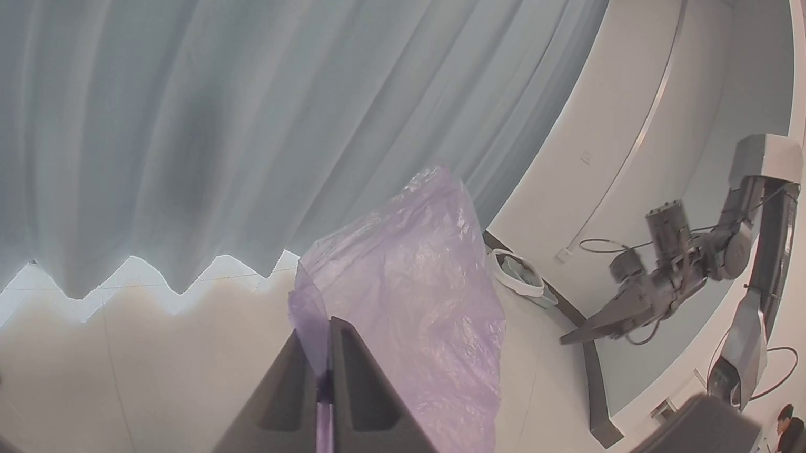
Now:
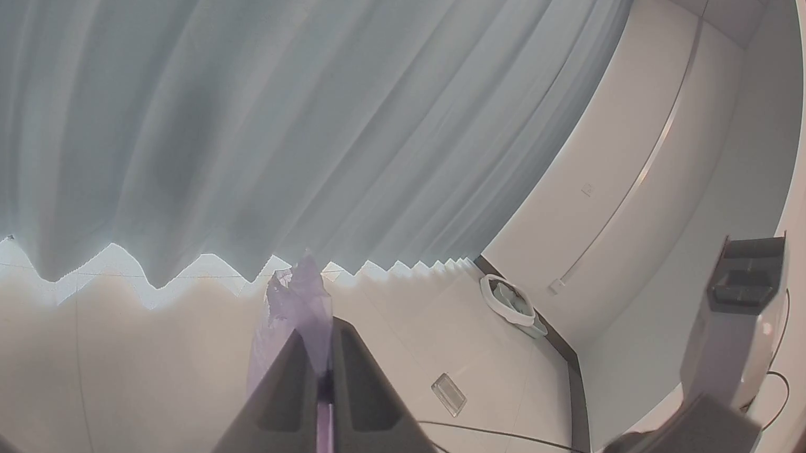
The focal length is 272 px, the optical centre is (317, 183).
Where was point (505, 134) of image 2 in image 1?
[499, 111]
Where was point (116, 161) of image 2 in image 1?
[128, 178]
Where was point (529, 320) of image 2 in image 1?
[538, 291]
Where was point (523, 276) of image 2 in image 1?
[529, 248]
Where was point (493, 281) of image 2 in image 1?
[500, 255]
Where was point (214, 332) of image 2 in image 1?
[237, 329]
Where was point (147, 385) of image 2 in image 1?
[181, 386]
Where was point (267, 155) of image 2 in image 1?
[272, 156]
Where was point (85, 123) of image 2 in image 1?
[97, 147]
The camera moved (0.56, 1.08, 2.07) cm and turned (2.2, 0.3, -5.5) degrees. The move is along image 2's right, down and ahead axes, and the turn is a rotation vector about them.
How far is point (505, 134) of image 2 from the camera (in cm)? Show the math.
Match in image 1: (499, 111)
Lens distortion: too large to triangulate
Depth ~ 81.7 cm
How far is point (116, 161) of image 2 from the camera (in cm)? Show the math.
Match in image 1: (128, 178)
Lens distortion: too large to triangulate
Depth ~ 31.7 cm
